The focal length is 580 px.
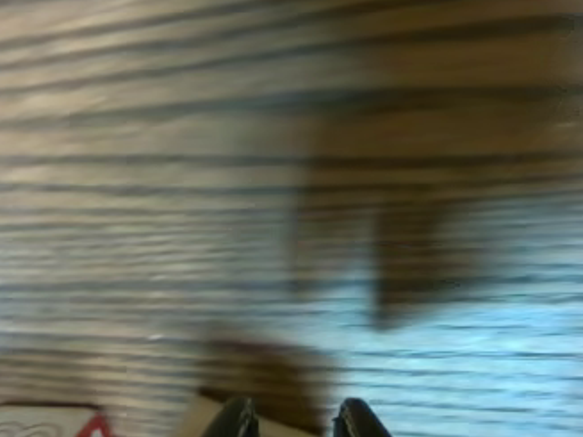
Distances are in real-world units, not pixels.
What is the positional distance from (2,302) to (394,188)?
9.3 centimetres

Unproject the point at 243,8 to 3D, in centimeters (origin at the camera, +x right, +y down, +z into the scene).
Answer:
(-0.8, -3.3, 9.1)

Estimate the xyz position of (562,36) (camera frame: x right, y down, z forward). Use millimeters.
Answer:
(38, -26, 82)

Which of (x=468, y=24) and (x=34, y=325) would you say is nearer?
(x=468, y=24)

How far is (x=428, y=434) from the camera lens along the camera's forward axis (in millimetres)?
116

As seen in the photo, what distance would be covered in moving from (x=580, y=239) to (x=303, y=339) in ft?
0.174

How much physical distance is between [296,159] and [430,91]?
0.081ft

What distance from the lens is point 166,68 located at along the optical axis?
99 millimetres

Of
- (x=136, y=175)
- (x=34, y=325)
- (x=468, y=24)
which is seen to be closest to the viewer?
(x=468, y=24)

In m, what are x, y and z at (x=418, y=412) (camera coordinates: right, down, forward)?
(0.025, 0.038, 0.114)

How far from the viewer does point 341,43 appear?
9.0 cm

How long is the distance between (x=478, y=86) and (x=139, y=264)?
0.072 m

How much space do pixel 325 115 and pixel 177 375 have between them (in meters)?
0.068

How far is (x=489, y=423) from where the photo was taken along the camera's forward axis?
0.364 feet

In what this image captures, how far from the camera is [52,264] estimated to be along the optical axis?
0.123 metres

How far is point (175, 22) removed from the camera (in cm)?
9.5

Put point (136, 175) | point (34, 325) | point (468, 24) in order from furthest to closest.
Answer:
point (34, 325) > point (136, 175) > point (468, 24)

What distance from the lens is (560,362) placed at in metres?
0.102

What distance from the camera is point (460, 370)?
0.108 m

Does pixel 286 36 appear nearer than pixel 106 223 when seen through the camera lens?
Yes

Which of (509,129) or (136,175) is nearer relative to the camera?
(509,129)

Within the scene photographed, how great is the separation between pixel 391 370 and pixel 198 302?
0.040 m

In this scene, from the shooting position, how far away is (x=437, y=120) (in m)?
0.091
